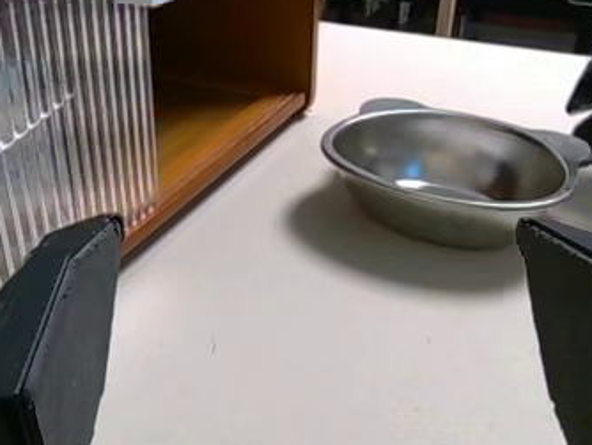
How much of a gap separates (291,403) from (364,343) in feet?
0.166

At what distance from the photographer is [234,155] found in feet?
1.501

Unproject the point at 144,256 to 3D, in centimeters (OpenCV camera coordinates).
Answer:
(-8.1, 1.8, 36.8)

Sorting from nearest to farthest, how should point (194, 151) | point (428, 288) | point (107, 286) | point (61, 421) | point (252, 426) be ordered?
point (61, 421), point (107, 286), point (252, 426), point (428, 288), point (194, 151)

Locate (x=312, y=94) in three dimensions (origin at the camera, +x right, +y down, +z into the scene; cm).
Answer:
(1.3, -10.3, 55.4)

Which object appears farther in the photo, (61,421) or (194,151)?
(194,151)

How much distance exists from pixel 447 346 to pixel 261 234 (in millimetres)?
127

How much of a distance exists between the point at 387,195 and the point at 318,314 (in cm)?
8.8

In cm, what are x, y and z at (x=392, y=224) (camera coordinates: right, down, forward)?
(5.4, 0.1, 39.7)

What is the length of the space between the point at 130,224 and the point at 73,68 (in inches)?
3.76

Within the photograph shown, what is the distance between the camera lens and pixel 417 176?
45.6cm

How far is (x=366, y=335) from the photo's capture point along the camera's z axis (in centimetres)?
31.7

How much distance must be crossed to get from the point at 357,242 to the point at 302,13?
217mm

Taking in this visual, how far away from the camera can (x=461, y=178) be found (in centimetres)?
45.4

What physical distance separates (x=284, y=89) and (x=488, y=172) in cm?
18.5

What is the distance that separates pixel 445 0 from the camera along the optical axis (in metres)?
1.115

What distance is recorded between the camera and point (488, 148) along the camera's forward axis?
45.3cm

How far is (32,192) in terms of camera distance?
0.287 m

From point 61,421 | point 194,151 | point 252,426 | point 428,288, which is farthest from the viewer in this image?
point 194,151

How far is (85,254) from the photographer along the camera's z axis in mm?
89

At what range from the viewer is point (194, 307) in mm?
330

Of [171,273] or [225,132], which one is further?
[225,132]

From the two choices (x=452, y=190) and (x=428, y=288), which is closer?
(x=428, y=288)
